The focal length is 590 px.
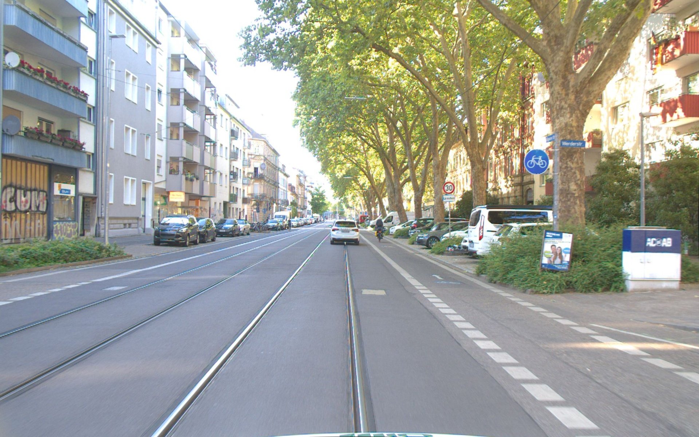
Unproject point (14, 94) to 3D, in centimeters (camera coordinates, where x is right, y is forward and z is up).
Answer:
(-1524, 2626, 515)

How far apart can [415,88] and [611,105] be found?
497 inches

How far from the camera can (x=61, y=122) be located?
32973 millimetres

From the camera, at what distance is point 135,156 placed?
41.8 meters

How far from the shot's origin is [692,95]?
89.9ft

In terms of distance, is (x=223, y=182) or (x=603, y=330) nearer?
(x=603, y=330)

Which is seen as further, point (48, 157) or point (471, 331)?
point (48, 157)

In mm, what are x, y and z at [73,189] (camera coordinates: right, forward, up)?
(-15670, 32724, 1337)

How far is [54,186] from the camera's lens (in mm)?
30364

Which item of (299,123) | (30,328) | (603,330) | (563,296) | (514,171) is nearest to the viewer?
(30,328)

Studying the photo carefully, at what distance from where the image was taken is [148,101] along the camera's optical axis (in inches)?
1771

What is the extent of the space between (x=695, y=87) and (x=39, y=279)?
29.9 metres

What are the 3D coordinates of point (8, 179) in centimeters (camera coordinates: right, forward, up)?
(-1558, 2639, 151)

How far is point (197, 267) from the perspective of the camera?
17.7 m

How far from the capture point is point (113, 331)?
26.2 ft

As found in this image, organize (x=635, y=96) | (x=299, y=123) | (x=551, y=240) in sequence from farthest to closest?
(x=299, y=123) → (x=635, y=96) → (x=551, y=240)

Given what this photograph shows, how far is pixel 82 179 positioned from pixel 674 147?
30.8 m

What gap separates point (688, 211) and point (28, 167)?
30.7 meters

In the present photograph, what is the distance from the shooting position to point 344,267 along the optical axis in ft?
59.7

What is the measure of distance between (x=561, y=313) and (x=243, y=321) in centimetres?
550

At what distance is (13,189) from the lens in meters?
26.8

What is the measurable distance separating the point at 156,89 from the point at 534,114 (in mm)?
32321

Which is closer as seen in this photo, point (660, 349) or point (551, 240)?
point (660, 349)
